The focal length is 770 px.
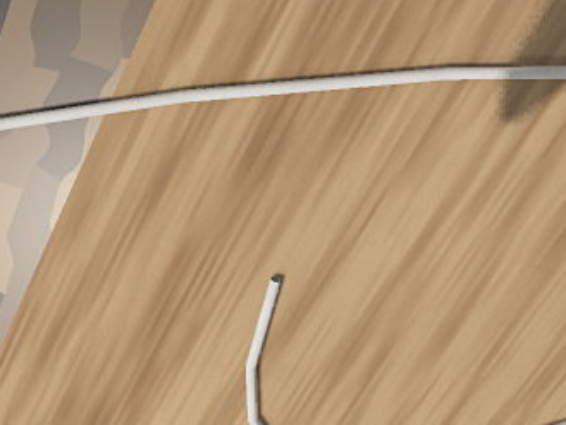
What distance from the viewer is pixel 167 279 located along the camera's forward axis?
0.215 meters

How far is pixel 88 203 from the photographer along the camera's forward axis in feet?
0.689

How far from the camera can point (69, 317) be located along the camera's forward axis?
22.4 cm

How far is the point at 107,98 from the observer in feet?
0.654

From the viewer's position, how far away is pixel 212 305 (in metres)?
0.216

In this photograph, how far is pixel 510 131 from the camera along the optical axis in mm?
187

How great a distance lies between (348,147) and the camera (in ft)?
0.638

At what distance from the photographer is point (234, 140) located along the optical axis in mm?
198

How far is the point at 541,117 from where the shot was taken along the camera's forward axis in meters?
0.185
